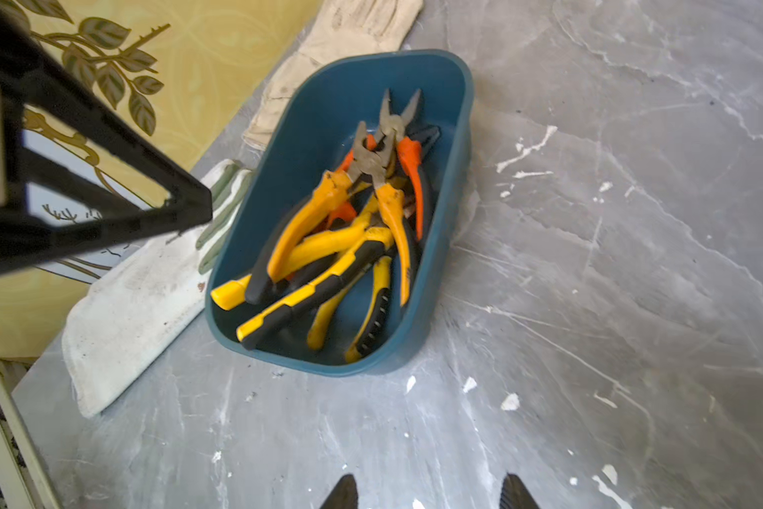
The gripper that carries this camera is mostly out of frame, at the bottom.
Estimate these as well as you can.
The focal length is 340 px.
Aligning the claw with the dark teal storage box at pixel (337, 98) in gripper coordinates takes 8.0 cm left and 10.5 cm up.
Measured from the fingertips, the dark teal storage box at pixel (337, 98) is 31.8 cm away.
